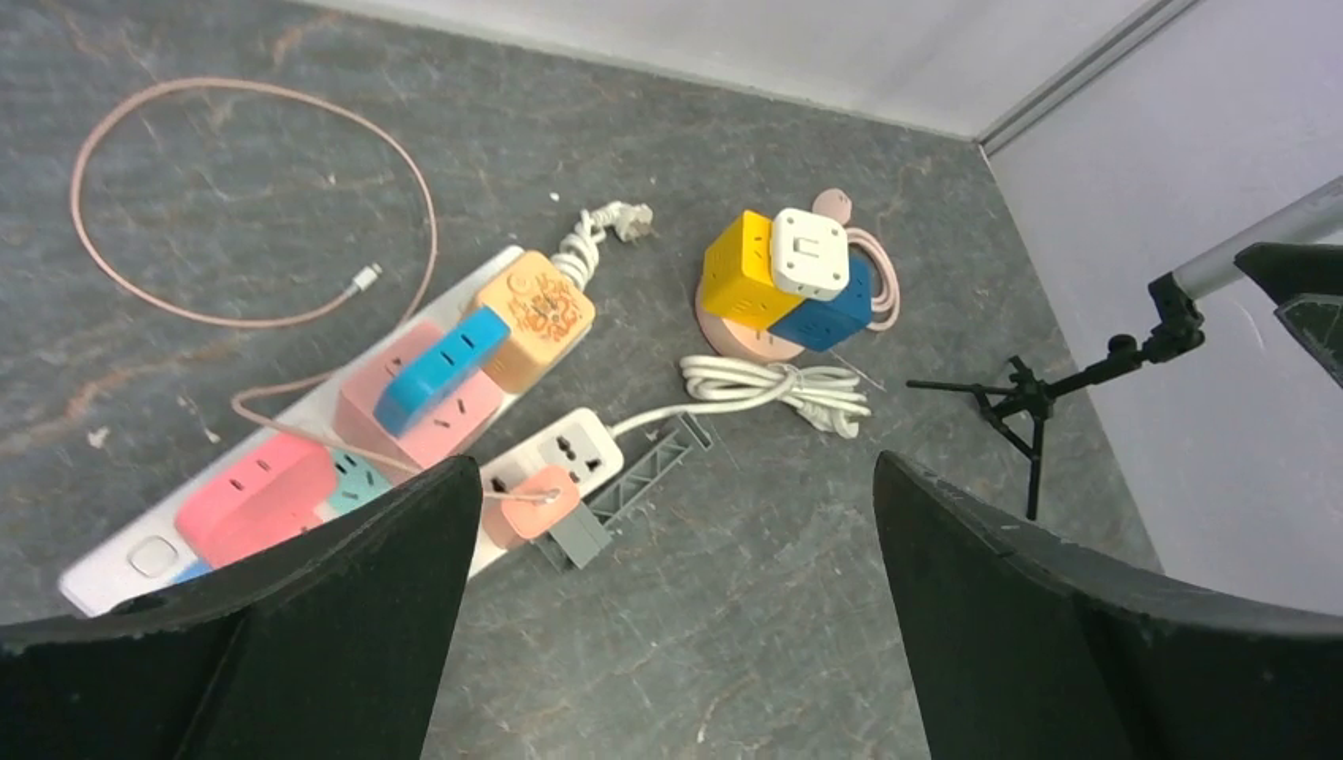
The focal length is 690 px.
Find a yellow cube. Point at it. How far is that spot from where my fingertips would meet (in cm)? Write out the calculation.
Where the fingertips would meet: pixel (673, 467), depth ~ 14.9 cm
Yellow cube: pixel (743, 300), depth ~ 50.9 cm
Ahead = object depth - fingertip depth = 50.9 - 14.9 = 36.0 cm
Right of the fingertips ~ 4.7 cm
Down from the fingertips ~ -7.9 cm
Total distance = sqrt(ahead**2 + right**2 + down**2) = sqrt(36.0**2 + 4.7**2 + (-7.9)**2) = 37.2 cm
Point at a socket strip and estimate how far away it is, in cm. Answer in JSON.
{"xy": [141, 558], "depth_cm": 30.8}
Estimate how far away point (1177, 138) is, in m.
0.763
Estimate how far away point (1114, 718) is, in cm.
6.6
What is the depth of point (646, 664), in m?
0.435
